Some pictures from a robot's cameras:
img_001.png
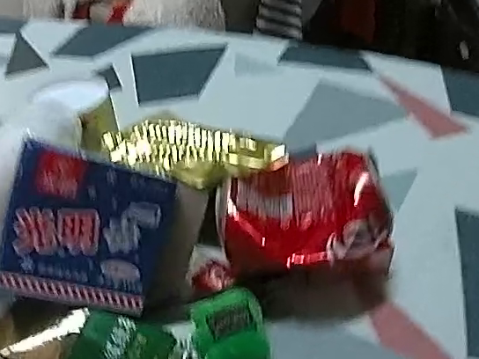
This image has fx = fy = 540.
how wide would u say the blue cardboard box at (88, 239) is 98mm
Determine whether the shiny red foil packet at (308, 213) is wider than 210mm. No
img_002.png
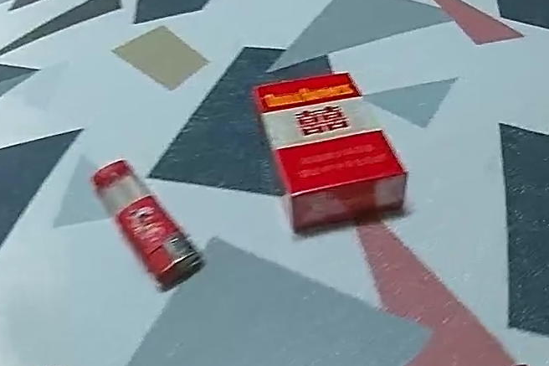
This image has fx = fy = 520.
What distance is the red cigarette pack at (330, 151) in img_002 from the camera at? 241mm
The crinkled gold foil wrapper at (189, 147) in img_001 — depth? 355mm
